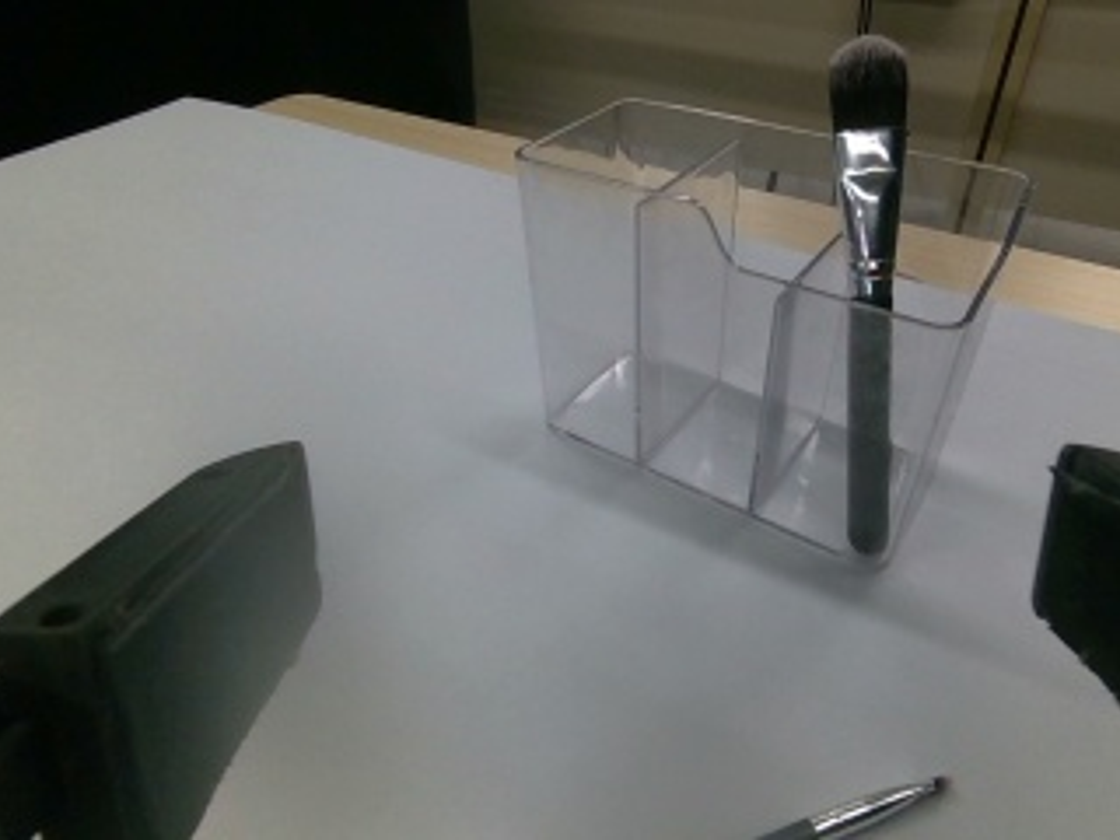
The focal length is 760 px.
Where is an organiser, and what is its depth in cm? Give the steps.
Location: (705, 327)
Endpoints: (527, 225), (964, 376)
Size in pixels = √((964 − 527)² + (376 − 225)²) = 462 px
Actual size ≈ 12.5 cm
Distance = focal length × actual size ÷ size in pixels = 760 × 12.5 ÷ 462 = 20.6 cm
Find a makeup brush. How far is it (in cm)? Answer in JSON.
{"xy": [869, 61], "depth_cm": 20.1}
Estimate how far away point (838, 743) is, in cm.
18.3
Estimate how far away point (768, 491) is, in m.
0.227
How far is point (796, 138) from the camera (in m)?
0.224
